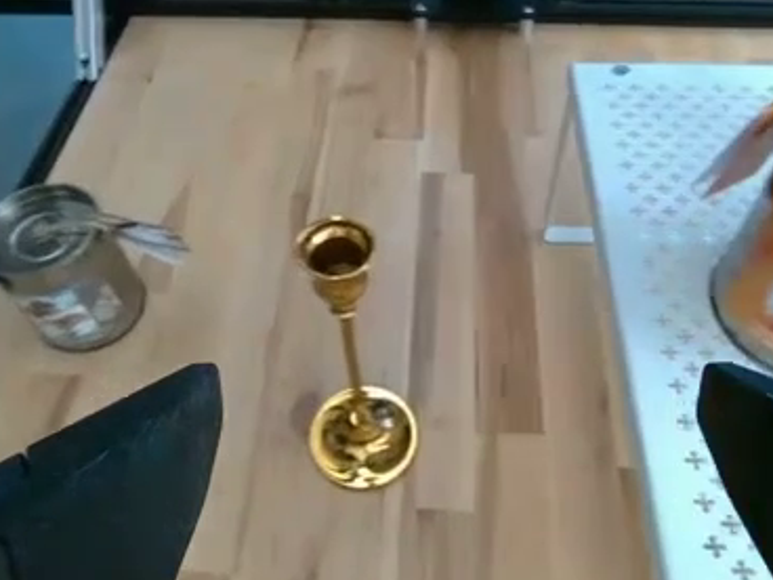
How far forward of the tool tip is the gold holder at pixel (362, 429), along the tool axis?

~0.255 meters.

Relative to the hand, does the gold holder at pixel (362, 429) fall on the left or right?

Left.

